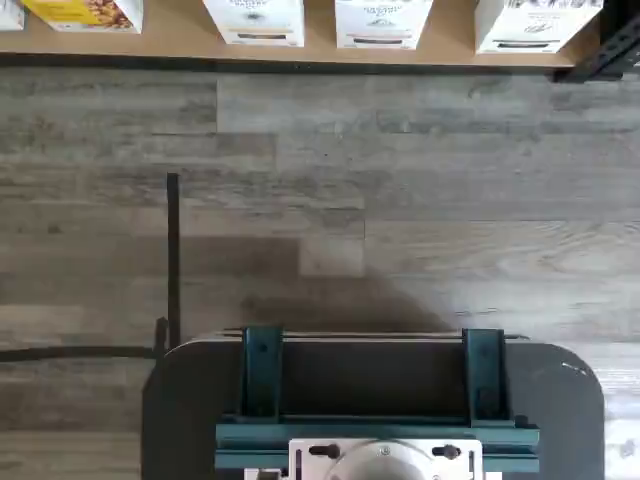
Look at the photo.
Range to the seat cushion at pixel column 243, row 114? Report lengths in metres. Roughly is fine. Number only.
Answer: not visible
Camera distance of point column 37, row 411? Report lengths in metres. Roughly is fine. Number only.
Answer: 1.01
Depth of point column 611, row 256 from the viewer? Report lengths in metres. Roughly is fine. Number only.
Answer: 0.98
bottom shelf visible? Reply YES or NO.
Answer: YES
